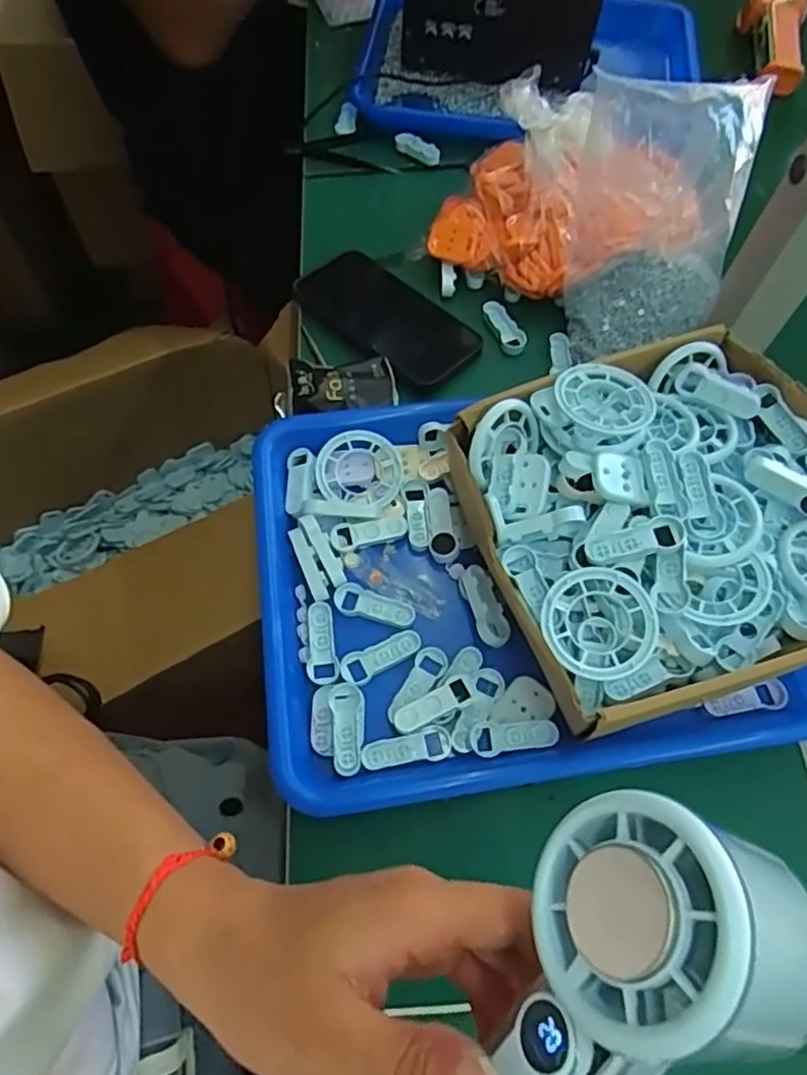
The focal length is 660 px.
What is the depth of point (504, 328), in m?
0.513
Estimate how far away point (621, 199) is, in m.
0.408
